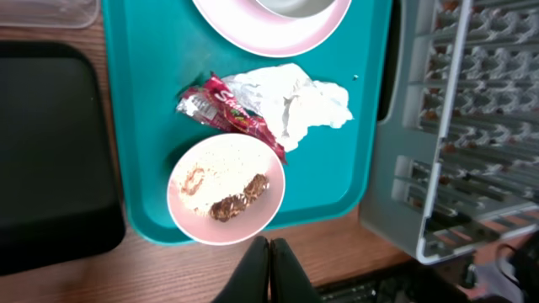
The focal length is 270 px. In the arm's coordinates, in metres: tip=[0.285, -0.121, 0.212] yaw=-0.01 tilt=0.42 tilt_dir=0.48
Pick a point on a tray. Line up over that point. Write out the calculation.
Tray: pixel (167, 47)
Going straight down, the gripper lands at: (200, 141)
Offset right in the image ≈ -0.022 m
Offset up in the image ≈ 0.086 m
Image right, in the arm's axes = (cos(yaw), sin(yaw)) = (cos(-0.01), sin(-0.01)) = (1.000, -0.010)
Image up, in the arm's axes = (-sin(yaw), cos(yaw)) = (0.010, 1.000)
Move = offset right × image right + offset up × image up = -0.022 × (1.000, -0.010) + 0.086 × (0.010, 1.000) = (-0.021, 0.086) m
New position = tip + move = (0.285, -0.121) + (-0.021, 0.086) = (0.264, -0.035) m
Distance to move = √((-0.021)² + 0.086²) = 0.089 m
Lined up before moving (within 0.02 m)? 0.089 ≥ 0.02, so no
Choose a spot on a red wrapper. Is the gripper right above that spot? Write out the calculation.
Red wrapper: pixel (208, 102)
Going straight down, the gripper lands at: (200, 141)
Offset right in the image ≈ 0.011 m
Offset up in the image ≈ 0.035 m
Image right, in the arm's axes = (cos(yaw), sin(yaw)) = (cos(-0.01), sin(-0.01)) = (1.000, -0.010)
Image up, in the arm's axes = (-sin(yaw), cos(yaw)) = (0.010, 1.000)
Move = offset right × image right + offset up × image up = 0.011 × (1.000, -0.010) + 0.035 × (0.010, 1.000) = (0.011, 0.035) m
New position = tip + move = (0.285, -0.121) + (0.011, 0.035) = (0.296, -0.086) m
Distance to move = √(0.011² + 0.035²) = 0.037 m
Lined up (within 0.02 m)? 0.037 ≥ 0.02, so no
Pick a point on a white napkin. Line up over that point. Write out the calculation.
White napkin: pixel (298, 103)
Going straight down, the gripper lands at: (200, 141)
Offset right in the image ≈ 0.111 m
Offset up in the image ≈ 0.030 m
Image right, in the arm's axes = (cos(yaw), sin(yaw)) = (cos(-0.01), sin(-0.01)) = (1.000, -0.010)
Image up, in the arm's axes = (-sin(yaw), cos(yaw)) = (0.010, 1.000)
Move = offset right × image right + offset up × image up = 0.111 × (1.000, -0.010) + 0.030 × (0.010, 1.000) = (0.111, 0.029) m
New position = tip + move = (0.285, -0.121) + (0.111, 0.029) = (0.396, -0.092) m
Distance to move = √(0.111² + 0.029²) = 0.115 m
Lined up before moving (within 0.02 m)? 0.115 ≥ 0.02, so no
